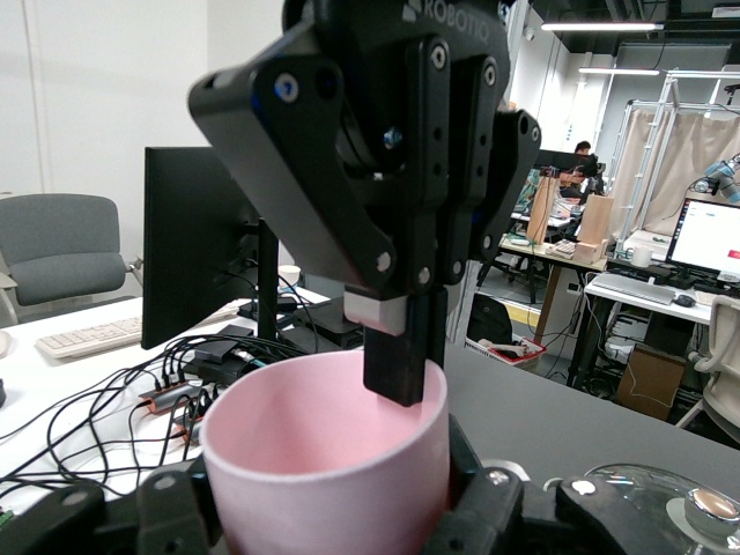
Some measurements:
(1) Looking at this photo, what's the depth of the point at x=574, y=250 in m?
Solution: Approximately 2.42 m
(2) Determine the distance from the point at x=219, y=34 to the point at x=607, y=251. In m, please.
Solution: Approximately 2.40 m
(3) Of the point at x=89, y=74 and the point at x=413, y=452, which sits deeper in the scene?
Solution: The point at x=89, y=74
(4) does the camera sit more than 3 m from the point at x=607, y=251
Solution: No
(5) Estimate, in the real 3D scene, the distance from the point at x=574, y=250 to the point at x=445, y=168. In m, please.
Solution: Approximately 2.53 m
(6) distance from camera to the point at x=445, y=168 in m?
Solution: Approximately 0.13 m
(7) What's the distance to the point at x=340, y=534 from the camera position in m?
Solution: Approximately 0.10 m
